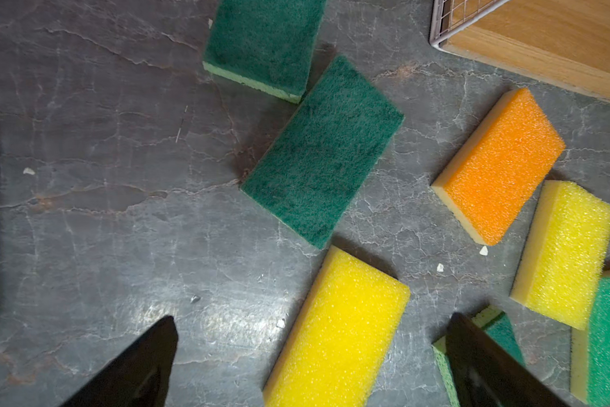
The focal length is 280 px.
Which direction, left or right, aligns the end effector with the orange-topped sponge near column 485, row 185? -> right
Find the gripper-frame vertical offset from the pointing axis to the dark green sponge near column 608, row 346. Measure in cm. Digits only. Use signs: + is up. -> -17.3
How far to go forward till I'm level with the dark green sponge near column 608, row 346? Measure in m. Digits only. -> 0.104
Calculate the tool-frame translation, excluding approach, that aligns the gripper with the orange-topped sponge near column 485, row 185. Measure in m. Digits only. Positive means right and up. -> 0.147, -0.025
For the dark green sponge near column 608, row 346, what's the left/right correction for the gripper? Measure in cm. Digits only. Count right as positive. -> 29.0
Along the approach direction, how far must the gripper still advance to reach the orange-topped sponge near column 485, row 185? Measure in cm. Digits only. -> 13.8
